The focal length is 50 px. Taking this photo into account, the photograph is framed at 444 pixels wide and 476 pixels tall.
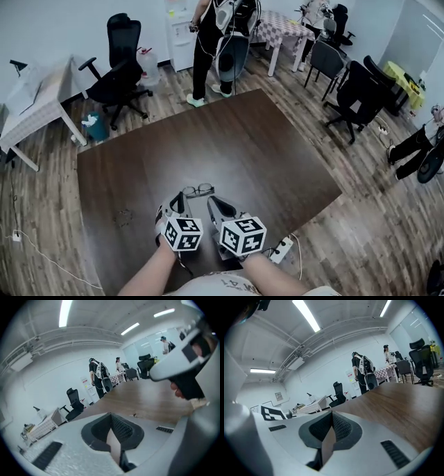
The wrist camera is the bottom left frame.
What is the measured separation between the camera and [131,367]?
12.921 ft

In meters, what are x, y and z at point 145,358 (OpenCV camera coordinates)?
(0.950, -0.764, 1.118)

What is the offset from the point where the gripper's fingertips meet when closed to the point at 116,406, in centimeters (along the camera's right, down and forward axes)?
(4.2, 10.6, 29.0)

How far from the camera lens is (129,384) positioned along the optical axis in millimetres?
698

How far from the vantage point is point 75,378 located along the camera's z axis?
1.905m

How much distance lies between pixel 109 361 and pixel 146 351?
265.9cm

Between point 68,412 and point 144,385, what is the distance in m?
2.496

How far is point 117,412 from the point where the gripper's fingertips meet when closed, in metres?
0.267

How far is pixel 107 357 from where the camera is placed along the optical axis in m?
3.042

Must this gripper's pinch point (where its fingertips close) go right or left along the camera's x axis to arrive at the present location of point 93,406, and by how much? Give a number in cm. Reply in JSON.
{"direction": "left", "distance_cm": 17.9}

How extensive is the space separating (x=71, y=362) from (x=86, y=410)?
2.299 m

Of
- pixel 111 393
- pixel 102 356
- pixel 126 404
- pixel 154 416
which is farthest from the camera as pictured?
pixel 102 356

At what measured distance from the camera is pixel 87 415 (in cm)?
42.6

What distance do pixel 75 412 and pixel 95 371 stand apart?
1268 millimetres

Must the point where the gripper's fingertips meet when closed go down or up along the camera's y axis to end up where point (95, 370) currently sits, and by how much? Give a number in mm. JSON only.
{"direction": "up", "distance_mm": 486}

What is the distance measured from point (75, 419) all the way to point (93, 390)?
1773 millimetres

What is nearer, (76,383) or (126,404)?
(126,404)

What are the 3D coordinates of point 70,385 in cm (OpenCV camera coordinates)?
(-154.8, -4.6, 174.9)

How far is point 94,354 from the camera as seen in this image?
249.4cm

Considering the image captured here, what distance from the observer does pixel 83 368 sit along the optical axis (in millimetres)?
2115

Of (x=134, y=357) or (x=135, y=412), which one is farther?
(x=134, y=357)

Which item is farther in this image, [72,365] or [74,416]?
[72,365]

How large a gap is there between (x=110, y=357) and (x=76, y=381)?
2.525m

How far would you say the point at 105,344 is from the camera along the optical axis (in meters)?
2.999

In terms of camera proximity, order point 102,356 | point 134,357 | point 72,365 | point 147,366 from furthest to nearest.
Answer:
point 134,357, point 102,356, point 72,365, point 147,366

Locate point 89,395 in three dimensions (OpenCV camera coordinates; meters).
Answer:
(-0.878, 0.396, 2.144)

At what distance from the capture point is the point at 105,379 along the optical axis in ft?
4.441
